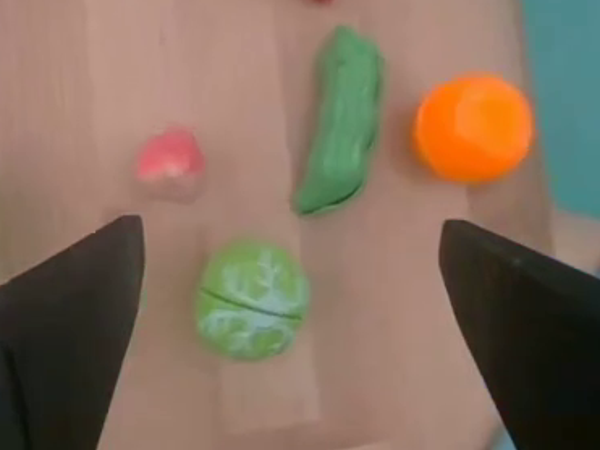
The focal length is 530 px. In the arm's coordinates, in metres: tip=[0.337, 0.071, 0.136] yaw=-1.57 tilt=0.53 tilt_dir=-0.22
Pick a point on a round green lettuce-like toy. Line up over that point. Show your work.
Round green lettuce-like toy: at (251, 298)
Spot straight below the gripper: (239, 245)
Error right in the image ≈ 0.004 m
Error up in the image ≈ -0.021 m
Image right, in the arm's axes = (cos(yaw), sin(yaw)) = (cos(-1.57), sin(-1.57)) = (0.001, -1.000)
Image up, in the arm's axes = (-sin(yaw), cos(yaw)) = (1.000, 0.001)
Move = error right · image right + error up · image up = 0.004 · (0.001, -1.000) + (-0.021) · (1.000, 0.001) = (-0.021, -0.004) m
Goal = tip + move = (0.337, 0.071) + (-0.021, -0.004) = (0.316, 0.067) m
Length of the move = √((-0.021)² + (-0.004)²) = 0.021 m
Lined up to begin with (within 0.02 m)? 0.021 ≥ 0.02, so no
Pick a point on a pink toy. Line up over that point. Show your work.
Pink toy: at (170, 161)
Spot straight below the gripper: (239, 245)
Error right in the image ≈ -0.030 m
Error up in the image ≈ 0.037 m
Image right, in the arm's axes = (cos(yaw), sin(yaw)) = (cos(-1.57), sin(-1.57)) = (0.001, -1.000)
Image up, in the arm's axes = (-sin(yaw), cos(yaw)) = (1.000, 0.001)
Move = error right · image right + error up · image up = -0.030 · (0.001, -1.000) + 0.037 · (1.000, 0.001) = (0.037, 0.030) m
Goal = tip + move = (0.337, 0.071) + (0.037, 0.030) = (0.374, 0.101) m
Length of the move = √(0.037² + 0.030²) = 0.048 m
Lined up to begin with (within 0.02 m)? 0.048 ≥ 0.02, so no
